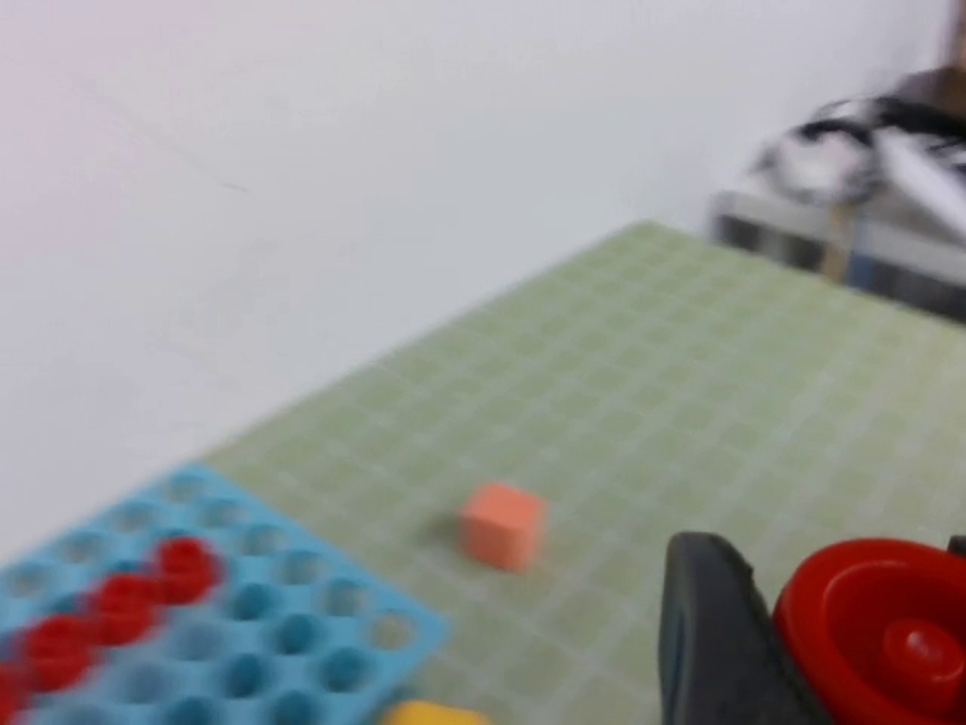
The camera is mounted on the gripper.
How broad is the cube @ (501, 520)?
approximately 2.0 inches
